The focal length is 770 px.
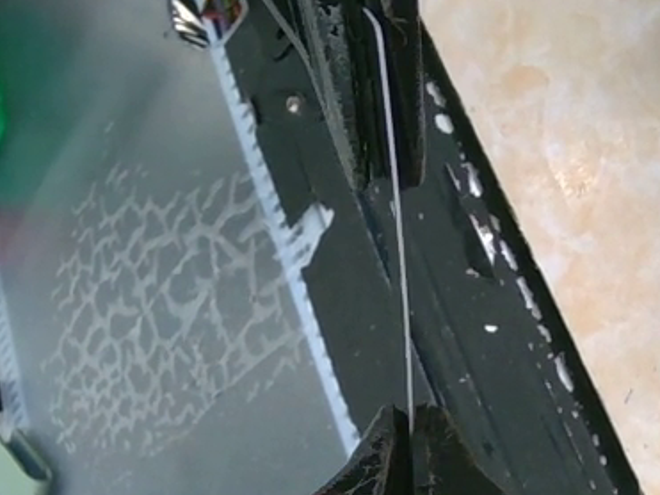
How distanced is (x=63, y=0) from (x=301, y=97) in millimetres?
326

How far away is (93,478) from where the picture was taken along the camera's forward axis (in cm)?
56.3

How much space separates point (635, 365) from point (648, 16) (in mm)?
128

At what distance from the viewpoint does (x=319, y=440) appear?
386mm

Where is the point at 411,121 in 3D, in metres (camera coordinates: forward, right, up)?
(0.124, 0.013, 0.020)

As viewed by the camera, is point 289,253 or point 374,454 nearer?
point 374,454

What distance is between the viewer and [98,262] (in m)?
0.576

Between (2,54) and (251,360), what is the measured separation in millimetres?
454

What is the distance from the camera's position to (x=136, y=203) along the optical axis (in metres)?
0.542

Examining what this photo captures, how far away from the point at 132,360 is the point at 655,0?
0.393m

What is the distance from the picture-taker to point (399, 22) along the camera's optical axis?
118 millimetres

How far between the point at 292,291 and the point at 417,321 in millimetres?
88

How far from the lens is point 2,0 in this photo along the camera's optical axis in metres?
0.748

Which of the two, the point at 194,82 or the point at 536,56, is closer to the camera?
the point at 536,56

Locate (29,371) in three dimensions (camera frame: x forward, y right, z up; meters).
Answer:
(0.655, -0.241, -0.102)

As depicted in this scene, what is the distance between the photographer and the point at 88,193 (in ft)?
1.957

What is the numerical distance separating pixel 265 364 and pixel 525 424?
0.167m

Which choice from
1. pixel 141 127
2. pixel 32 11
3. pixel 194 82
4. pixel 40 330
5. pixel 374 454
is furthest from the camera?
pixel 32 11

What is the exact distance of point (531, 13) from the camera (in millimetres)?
317

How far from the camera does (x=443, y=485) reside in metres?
0.098

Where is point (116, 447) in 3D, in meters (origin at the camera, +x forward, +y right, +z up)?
(0.539, -0.144, -0.137)

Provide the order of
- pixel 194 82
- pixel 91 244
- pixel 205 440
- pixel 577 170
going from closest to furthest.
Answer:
1. pixel 577 170
2. pixel 205 440
3. pixel 194 82
4. pixel 91 244

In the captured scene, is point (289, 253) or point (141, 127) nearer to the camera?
point (289, 253)
